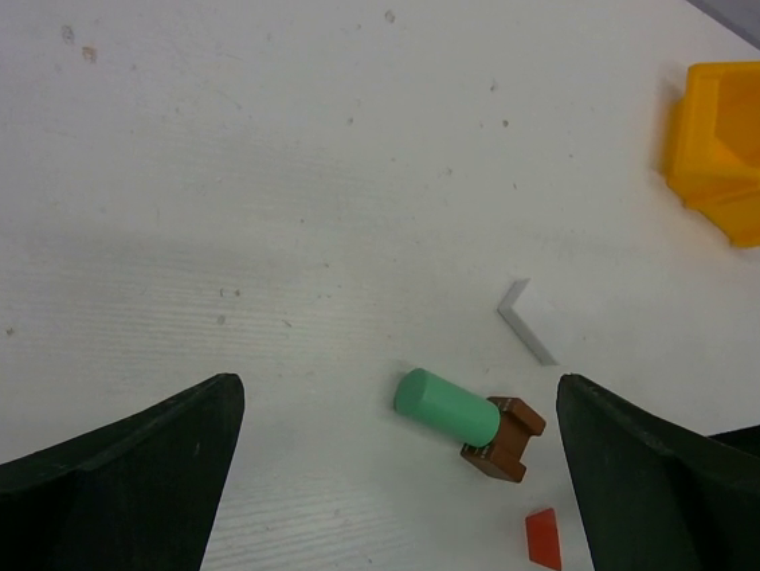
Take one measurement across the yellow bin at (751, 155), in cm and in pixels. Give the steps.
Real size: about 17.7 cm
Edge pixels: (749, 62), (749, 246)
Size in the image = 246 - 62 = 184 px
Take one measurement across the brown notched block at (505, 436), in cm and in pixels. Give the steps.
Real size: about 5.0 cm
Edge pixels: (487, 473), (523, 401)
Size in the image = sqrt((523 - 487)^2 + (473 - 401)^2) = 80 px
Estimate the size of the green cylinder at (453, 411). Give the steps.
Real size: about 6.6 cm
Edge pixels: (399, 385), (496, 433)
Size in the image = sqrt((496 - 399)^2 + (433 - 385)^2) = 108 px
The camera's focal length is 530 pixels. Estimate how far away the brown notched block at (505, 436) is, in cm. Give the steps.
Depth = focal length * real size / size in the image = 530 * 5.0 / 80 = 33.1 cm
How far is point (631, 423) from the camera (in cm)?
10.2
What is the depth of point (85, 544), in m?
0.081
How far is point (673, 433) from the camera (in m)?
0.097
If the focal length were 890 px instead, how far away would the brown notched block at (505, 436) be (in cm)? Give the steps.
Depth = focal length * real size / size in the image = 890 * 5.0 / 80 = 55.6 cm
